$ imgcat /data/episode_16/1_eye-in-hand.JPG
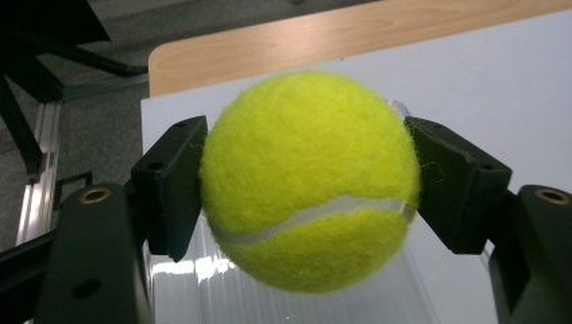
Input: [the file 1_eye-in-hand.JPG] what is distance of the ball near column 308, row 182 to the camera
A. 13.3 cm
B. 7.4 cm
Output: B
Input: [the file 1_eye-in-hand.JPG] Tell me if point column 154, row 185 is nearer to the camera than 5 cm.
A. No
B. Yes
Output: A
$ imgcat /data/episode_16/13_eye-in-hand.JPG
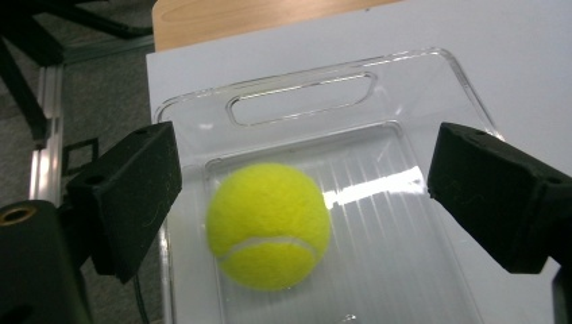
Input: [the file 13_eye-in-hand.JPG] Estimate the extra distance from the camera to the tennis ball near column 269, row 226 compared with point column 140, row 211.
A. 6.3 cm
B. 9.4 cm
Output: A
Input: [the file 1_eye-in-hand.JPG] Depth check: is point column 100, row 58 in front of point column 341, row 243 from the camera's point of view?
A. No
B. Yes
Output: A
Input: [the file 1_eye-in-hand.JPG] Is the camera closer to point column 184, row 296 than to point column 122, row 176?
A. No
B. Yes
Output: B
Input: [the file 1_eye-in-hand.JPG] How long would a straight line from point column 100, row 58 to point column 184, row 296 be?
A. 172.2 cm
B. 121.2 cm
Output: B
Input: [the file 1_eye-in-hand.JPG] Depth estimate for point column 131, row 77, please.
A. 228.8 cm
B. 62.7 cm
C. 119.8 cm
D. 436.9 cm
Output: C
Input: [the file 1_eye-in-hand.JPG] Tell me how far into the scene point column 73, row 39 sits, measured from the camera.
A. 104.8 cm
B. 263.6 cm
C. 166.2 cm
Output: A
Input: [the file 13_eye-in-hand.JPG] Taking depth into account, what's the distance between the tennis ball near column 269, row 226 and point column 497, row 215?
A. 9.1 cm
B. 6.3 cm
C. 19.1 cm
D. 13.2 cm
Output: A
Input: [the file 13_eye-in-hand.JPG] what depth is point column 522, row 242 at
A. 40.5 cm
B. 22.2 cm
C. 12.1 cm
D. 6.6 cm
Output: D
